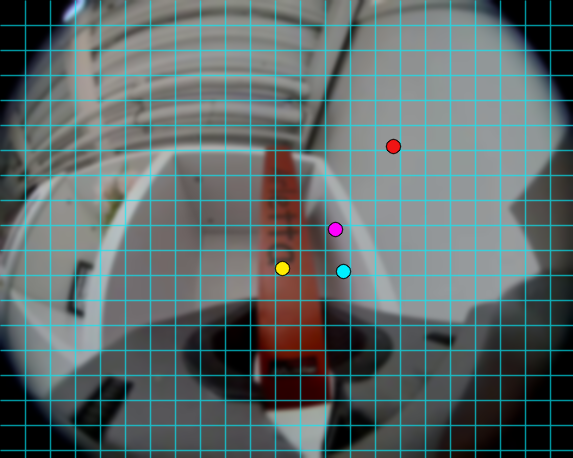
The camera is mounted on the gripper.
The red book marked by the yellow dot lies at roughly 92 mm from the camera.
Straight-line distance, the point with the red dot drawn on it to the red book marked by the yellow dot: 580 mm.
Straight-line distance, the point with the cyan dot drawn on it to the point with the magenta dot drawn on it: 61 mm.
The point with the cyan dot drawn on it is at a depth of 170 mm.
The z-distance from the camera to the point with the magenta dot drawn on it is 190 mm.
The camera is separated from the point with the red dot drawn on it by 370 mm.
